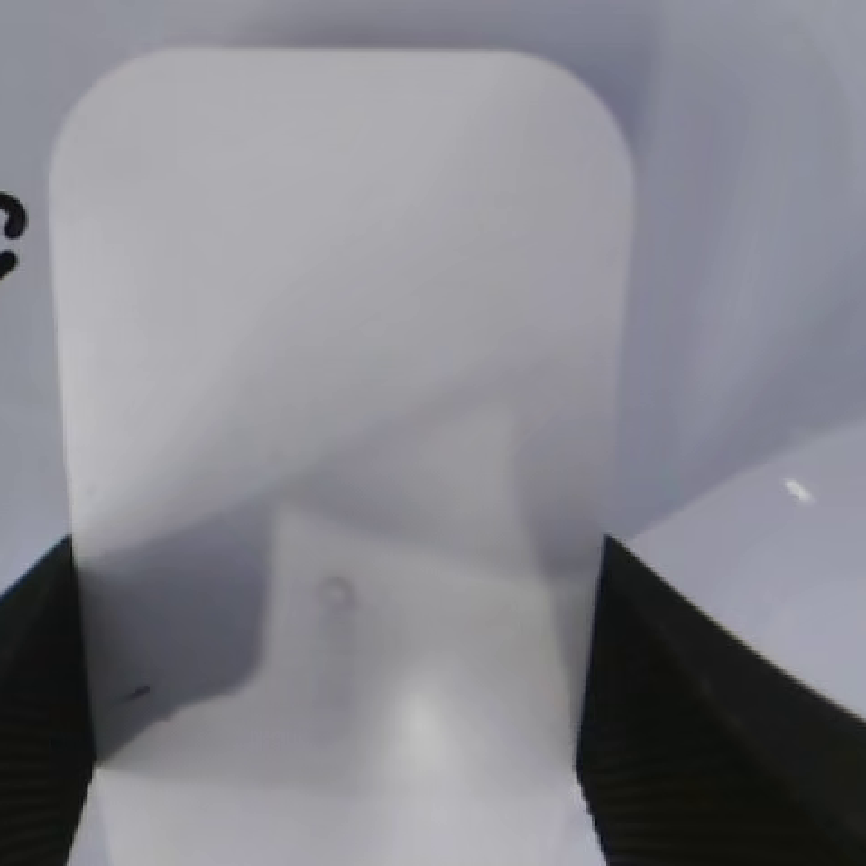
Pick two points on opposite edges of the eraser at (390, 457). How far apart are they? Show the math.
True size: about 5.8 cm
Edges: (65, 457), (610, 457)
Apparent size = 610 - 65 = 545 px
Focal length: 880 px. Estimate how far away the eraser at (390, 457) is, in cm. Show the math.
Depth = focal length * true size / apparent size = 880 * 5.8 / 545 = 9.4 cm
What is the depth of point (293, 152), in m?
0.087
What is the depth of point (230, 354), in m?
0.091
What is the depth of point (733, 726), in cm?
7.4
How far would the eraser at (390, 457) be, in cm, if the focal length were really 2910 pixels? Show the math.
Depth = focal length * true size / apparent size = 2910 * 5.8 / 545 = 31.0 cm
